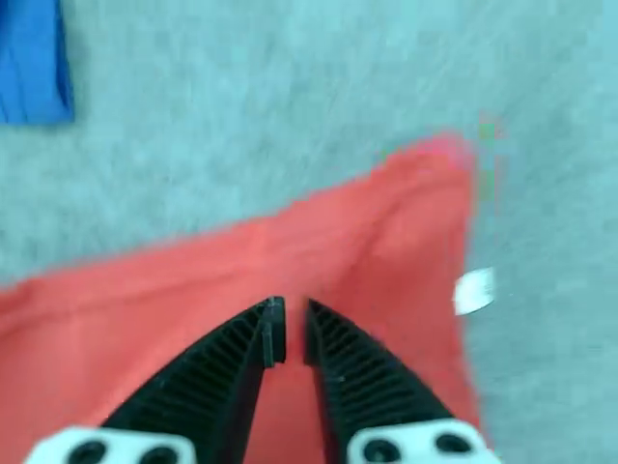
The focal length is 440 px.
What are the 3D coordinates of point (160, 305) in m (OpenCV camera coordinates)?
(-0.048, 0.027, 0.154)

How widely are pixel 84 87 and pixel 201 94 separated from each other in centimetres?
3.7

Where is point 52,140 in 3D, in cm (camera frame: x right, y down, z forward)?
(-8.1, -2.9, 14.5)

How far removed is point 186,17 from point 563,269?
17.5cm

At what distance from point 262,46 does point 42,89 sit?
0.230ft

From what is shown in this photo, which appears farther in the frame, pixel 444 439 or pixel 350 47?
pixel 350 47

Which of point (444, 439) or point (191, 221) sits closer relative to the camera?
point (444, 439)

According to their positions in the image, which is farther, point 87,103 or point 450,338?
point 450,338

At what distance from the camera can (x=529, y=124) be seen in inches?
6.69

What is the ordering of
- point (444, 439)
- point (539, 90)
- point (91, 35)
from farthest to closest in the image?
point (539, 90) > point (91, 35) > point (444, 439)

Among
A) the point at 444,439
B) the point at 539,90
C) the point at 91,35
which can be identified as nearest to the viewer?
the point at 444,439

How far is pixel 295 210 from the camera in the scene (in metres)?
0.159

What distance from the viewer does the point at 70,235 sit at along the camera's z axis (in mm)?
152

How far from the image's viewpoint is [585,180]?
0.583ft

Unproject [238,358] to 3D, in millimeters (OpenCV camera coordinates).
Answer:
(-14, 30, 102)

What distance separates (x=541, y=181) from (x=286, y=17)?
0.116 meters

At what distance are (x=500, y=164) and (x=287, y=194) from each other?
0.276 feet

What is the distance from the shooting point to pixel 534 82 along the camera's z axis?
0.547 feet

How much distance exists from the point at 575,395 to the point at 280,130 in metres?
0.178

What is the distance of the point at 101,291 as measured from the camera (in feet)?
0.496

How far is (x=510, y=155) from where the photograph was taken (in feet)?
0.562

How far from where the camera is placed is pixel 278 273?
0.512 feet

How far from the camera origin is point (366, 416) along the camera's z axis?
0.266 feet
